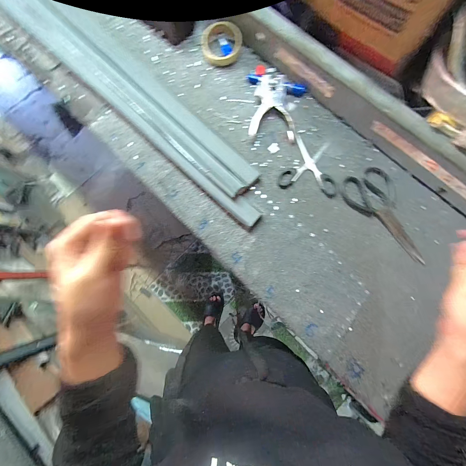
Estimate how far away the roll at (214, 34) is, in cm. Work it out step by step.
Edge pixels: (221, 21), (221, 67)
Actual size parallel to the image plane: about 11.0 cm
Size in pixels = 67 - 21 = 46 px
Focal length: about 230 px
Depth = focal length * actual size / size in pixels = 230 * 11.0 / 46 = 55.0 cm
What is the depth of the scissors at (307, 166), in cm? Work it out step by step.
Edge pixels: (277, 180), (336, 191)
Actual size parallel to the image plane: about 13.3 cm
Size in pixels = sqrt((336 - 277)^2 + (191 - 180)^2) = 60 px
Depth = focal length * actual size / size in pixels = 230 * 13.3 / 60 = 51.0 cm
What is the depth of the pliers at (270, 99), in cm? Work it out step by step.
Edge pixels: (257, 66), (256, 134)
Actual size parallel to the image plane: about 15.6 cm
Size in pixels = sqrt((257 - 256)^2 + (134 - 66)^2) = 68 px
Depth = focal length * actual size / size in pixels = 230 * 15.6 / 68 = 52.8 cm
